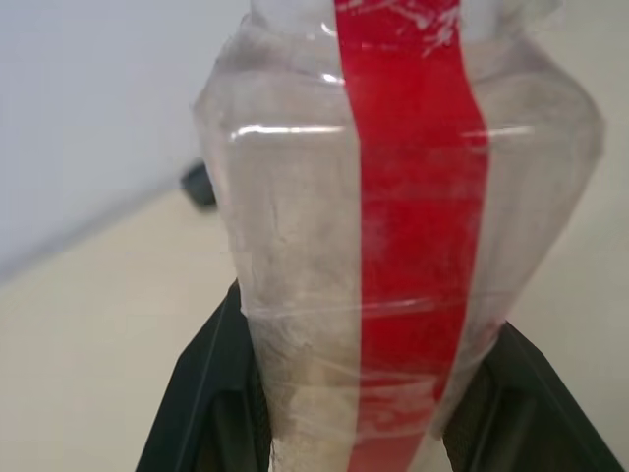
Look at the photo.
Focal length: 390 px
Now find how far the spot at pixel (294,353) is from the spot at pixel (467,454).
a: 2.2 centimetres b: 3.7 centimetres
b
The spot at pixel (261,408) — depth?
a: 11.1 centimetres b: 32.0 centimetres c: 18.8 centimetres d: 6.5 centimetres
d
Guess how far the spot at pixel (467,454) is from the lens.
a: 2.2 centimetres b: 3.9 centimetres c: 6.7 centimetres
c
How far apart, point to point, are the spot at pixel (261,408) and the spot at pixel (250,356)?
1.0 centimetres.
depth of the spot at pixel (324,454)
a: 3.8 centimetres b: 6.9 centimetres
b
